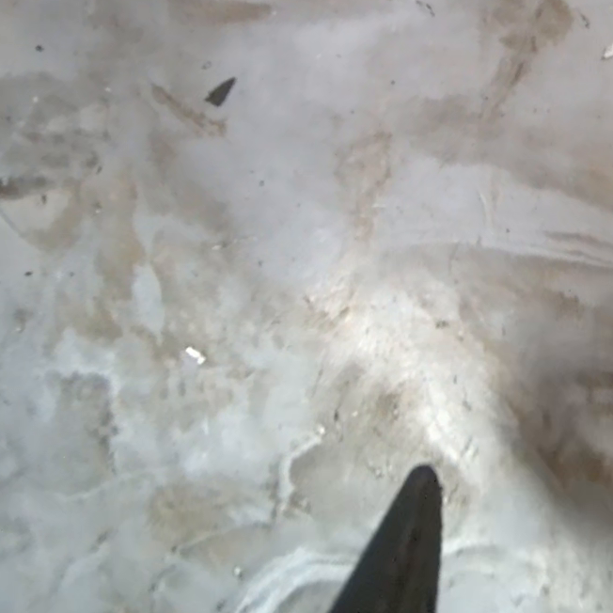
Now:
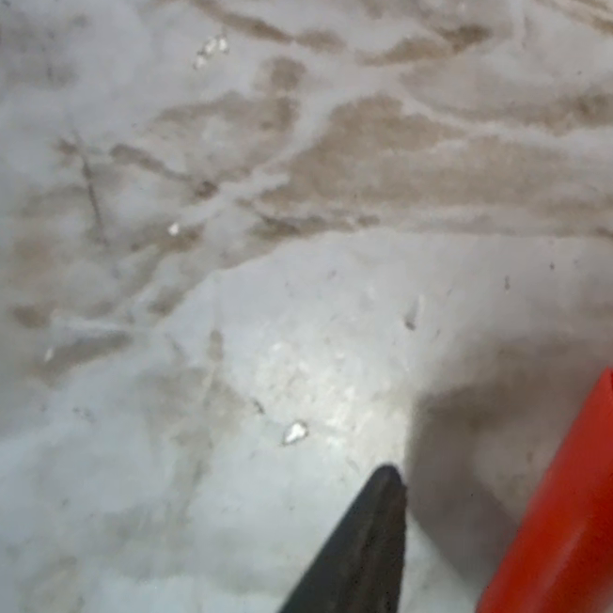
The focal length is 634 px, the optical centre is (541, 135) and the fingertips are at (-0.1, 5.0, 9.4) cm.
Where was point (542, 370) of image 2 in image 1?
out of view
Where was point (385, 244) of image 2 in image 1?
out of view
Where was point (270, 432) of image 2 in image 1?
[591, 46]
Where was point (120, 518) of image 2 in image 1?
[438, 104]
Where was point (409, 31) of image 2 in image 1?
out of view
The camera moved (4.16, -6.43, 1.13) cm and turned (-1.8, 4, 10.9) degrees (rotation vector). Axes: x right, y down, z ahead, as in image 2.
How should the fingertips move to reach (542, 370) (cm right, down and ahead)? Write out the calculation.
Same point in image 1: out of view, so can't triangulate
Depth by eye ≈ 9.8 cm
Right of the camera ≈ 0.0 cm
Down from the camera ≈ 3.4 cm
From the fingertips = (right, down, depth) - fingertips = (0.0, 3.4, 9.8) - (-0.1, 5.0, 9.4) = (0.1, -1.6, 0.4) cm
Is that point where the fingertips would close? maybe
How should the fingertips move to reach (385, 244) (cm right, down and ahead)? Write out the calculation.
Same point in image 1: out of view, so can't triangulate
Depth by eye ≈ 10.0 cm
Right of the camera = (x - centre x) · depth / focal length = (385 - 541) · 10.0 / 634 = -2.5 cm
Down from the camera = (y - centre y) · depth / focal length = (244 - 135) · 10.0 / 634 = 1.7 cm
From the fingertips = (right, down, depth) - fingertips = (-2.5, 1.7, 10.0) - (-0.1, 5.0, 9.4) = (-2.4, -3.3, 0.6) cm
Is that point where the fingertips would close? no
